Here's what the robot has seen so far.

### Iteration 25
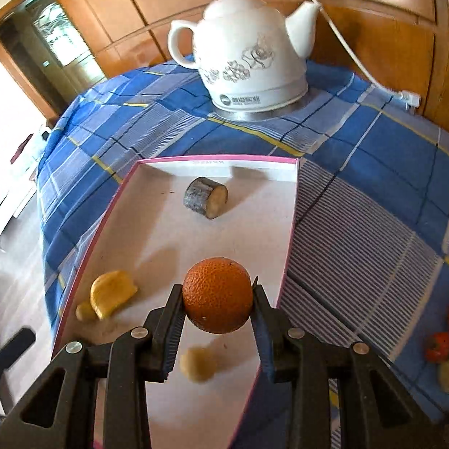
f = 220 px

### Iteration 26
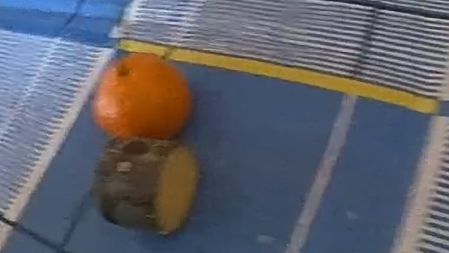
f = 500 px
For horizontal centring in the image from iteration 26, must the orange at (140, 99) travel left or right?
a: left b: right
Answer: b: right
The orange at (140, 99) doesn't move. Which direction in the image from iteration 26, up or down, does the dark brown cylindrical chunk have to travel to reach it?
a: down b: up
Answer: b: up
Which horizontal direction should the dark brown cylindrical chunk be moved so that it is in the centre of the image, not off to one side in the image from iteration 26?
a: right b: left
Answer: a: right
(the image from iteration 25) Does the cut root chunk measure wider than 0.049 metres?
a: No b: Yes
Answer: a: No
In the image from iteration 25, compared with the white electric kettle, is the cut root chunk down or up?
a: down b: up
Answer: a: down
